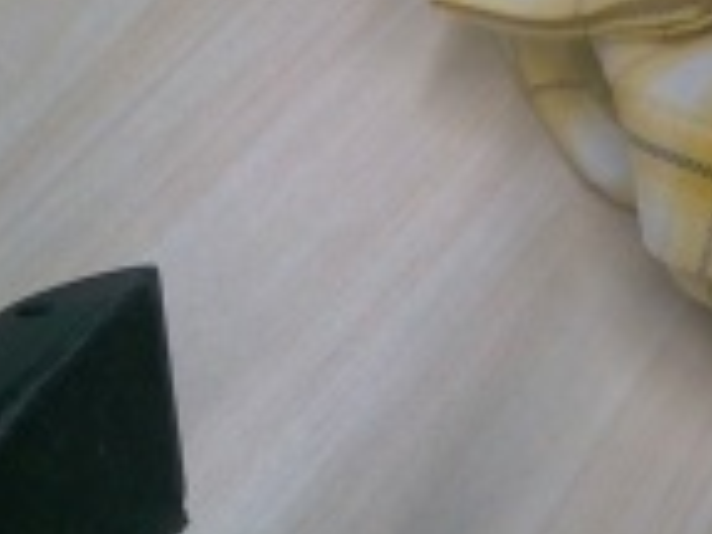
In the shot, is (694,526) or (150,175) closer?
(694,526)

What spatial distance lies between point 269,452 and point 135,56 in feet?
0.260

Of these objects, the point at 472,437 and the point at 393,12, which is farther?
the point at 393,12

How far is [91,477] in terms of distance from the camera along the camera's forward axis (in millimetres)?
85

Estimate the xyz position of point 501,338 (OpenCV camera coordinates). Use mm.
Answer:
(26, 12, 187)

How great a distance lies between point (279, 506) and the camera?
6.84 inches

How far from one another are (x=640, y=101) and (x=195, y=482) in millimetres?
93

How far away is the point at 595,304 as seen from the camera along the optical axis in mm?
190

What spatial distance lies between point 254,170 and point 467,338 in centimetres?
4.9

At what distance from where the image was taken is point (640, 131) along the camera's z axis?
168mm

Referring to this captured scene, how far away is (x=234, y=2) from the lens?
0.701 ft

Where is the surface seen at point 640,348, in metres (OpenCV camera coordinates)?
(0.051, 0.015, 0.187)

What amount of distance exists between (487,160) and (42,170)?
3.07 inches

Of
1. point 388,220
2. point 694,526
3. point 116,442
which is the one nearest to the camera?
point 116,442

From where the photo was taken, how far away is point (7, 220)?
0.192 metres

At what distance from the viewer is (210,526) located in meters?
0.172

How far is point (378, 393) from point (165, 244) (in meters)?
0.045

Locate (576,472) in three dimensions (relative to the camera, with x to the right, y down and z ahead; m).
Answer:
(0.037, 0.034, 0.177)

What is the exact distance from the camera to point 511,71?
21.0cm

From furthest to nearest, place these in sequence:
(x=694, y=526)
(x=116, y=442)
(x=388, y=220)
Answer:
(x=388, y=220) > (x=694, y=526) > (x=116, y=442)

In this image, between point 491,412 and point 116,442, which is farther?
point 491,412

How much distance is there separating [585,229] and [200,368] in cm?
7.3

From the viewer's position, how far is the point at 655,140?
165mm
